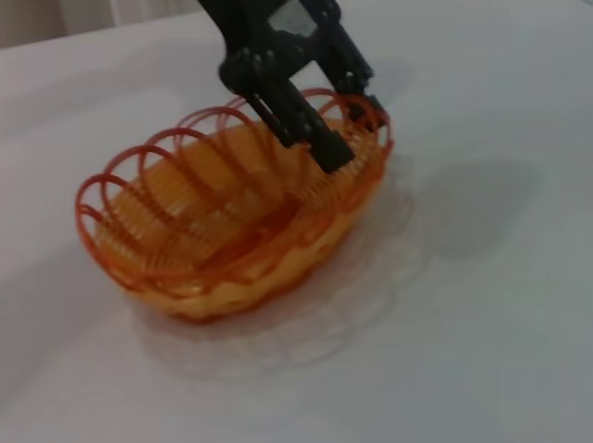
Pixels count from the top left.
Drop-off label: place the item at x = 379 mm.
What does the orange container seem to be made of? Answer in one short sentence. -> It seems to be made of woven strips, perhaps plastic or wicker.
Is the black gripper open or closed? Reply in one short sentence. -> The gripper is open, with a gap between its fingers.
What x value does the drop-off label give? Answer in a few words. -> 379 mm
how far away is the basket at pixel (230, 217) from the point at (430, 3) -> 14 in
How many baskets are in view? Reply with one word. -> One
